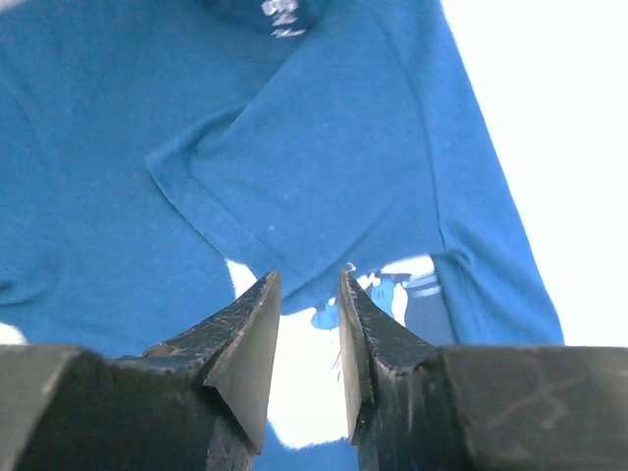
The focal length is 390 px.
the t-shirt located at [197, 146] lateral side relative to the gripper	Left
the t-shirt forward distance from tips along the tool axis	131 mm
